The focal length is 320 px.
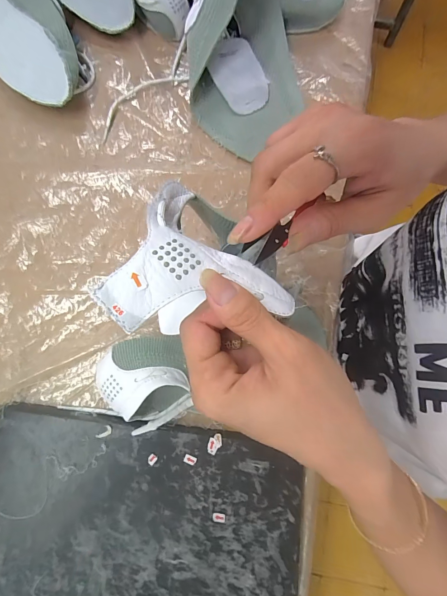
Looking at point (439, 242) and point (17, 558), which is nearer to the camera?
point (439, 242)

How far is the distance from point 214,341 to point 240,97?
35.9 centimetres

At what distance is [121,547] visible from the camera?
0.288 metres

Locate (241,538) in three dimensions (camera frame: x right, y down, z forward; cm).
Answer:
(1.6, 22.2, 30.1)

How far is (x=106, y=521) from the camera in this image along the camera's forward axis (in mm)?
292

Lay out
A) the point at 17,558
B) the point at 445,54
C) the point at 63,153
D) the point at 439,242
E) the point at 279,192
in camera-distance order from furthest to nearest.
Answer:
the point at 445,54 → the point at 63,153 → the point at 17,558 → the point at 439,242 → the point at 279,192

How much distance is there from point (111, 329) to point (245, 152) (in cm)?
26.9

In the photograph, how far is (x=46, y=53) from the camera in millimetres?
355

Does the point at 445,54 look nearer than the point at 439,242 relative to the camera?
No

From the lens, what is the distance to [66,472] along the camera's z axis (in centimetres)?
29.4

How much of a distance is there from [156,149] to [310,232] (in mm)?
296

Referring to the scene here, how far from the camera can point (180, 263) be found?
160 millimetres

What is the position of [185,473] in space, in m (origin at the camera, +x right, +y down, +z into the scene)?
(-0.037, 0.168, 0.307)

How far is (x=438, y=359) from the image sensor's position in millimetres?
208

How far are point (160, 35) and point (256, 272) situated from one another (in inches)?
16.72

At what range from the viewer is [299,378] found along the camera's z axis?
0.496 feet

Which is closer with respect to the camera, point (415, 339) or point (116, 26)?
point (415, 339)

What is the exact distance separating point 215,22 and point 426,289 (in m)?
0.359

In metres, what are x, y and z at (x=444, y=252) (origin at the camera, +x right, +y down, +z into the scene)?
(0.141, -0.030, 0.211)

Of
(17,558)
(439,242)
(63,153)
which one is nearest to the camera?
(439,242)

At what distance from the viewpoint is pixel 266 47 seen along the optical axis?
0.416 m

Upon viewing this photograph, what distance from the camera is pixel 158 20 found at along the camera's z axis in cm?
39.6

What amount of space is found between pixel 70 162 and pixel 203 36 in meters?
0.211
